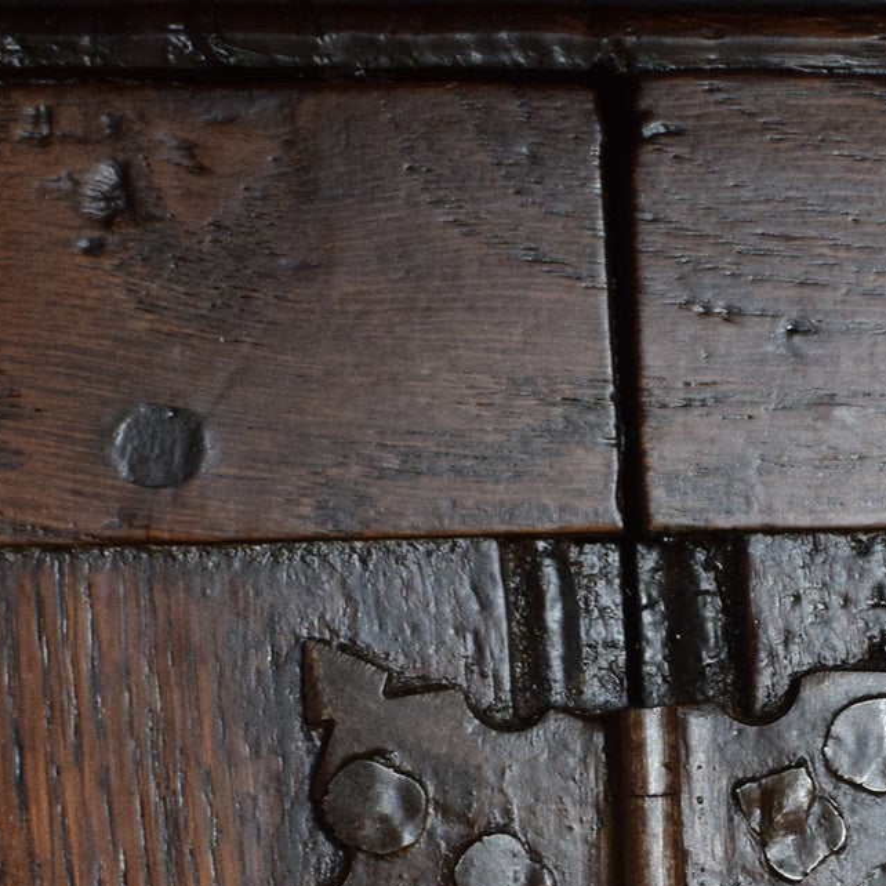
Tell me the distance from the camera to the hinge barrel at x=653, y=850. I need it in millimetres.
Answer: approx. 366 mm
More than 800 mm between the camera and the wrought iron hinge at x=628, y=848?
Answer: no
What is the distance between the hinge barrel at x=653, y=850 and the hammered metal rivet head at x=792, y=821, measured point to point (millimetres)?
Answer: approx. 21 mm
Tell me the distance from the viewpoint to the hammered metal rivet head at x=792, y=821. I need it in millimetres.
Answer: approx. 370 mm
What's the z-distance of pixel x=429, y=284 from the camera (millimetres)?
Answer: approx. 366 mm
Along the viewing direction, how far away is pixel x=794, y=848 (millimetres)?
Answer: approx. 371 mm
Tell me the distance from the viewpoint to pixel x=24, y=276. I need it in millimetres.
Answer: approx. 360 mm
